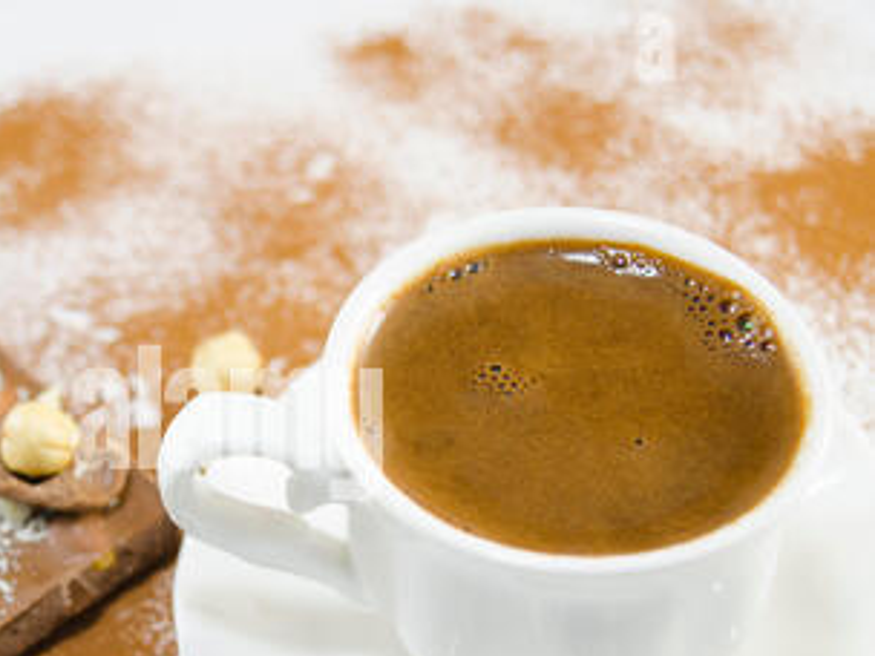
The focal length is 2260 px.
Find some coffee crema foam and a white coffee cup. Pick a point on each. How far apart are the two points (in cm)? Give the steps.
Coffee crema foam: at (585, 398), depth ≈ 28.3 cm
White coffee cup: at (464, 576), depth ≈ 26.9 cm
Offset across the image ≈ 2.7 cm
Depth offset = 28.3 − 26.9 = 1.4 cm
Straight-line distance = √(offset across the image² + depth offset²) = √(2.7² + 1.4²) = 3.0 cm
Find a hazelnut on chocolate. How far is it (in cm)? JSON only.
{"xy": [38, 438], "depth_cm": 33.7}
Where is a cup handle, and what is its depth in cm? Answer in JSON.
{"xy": [243, 516], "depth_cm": 29.3}
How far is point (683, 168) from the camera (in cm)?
40.2
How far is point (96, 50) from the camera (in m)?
0.446
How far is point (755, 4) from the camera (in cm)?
42.7
